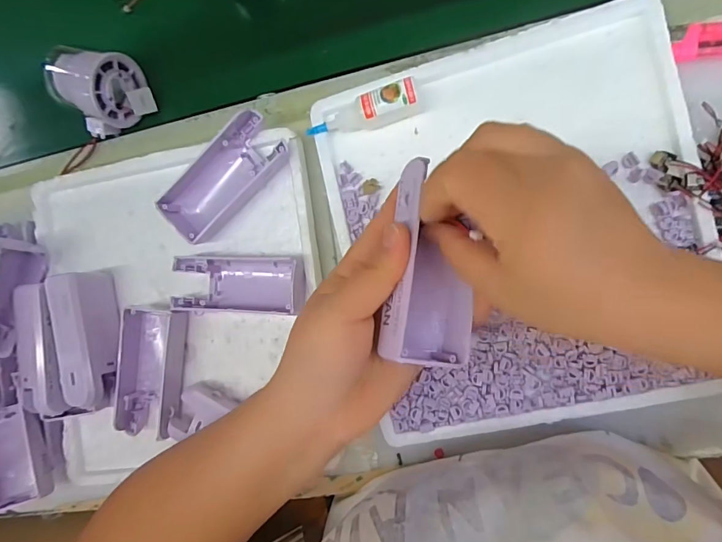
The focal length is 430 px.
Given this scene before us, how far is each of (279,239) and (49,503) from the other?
0.33m

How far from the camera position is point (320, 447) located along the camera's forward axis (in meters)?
0.22

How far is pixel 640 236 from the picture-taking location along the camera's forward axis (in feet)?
0.61

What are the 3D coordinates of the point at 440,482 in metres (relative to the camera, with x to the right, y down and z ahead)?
(0.047, 0.127, 0.247)

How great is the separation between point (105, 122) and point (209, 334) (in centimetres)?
21.3

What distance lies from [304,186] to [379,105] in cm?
8.5

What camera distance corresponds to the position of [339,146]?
344mm

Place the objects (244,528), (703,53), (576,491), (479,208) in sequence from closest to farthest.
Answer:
(479,208) → (576,491) → (244,528) → (703,53)

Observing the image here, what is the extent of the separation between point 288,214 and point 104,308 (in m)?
0.17

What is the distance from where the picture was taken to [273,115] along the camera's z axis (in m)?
0.38

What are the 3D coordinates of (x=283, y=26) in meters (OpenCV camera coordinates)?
(-0.079, -0.250, 0.465)

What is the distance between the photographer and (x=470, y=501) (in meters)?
0.22

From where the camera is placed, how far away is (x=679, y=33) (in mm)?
296

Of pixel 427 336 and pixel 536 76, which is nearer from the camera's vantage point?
pixel 427 336

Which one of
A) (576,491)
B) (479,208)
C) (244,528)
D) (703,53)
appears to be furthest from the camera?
(703,53)

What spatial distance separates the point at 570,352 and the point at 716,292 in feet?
0.35

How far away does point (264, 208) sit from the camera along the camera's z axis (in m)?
0.36

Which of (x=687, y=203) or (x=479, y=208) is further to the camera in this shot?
(x=687, y=203)

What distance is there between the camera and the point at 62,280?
1.155ft

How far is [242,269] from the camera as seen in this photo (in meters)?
0.36

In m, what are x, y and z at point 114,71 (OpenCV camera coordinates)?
(-0.209, -0.167, 0.389)

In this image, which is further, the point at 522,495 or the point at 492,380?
the point at 492,380
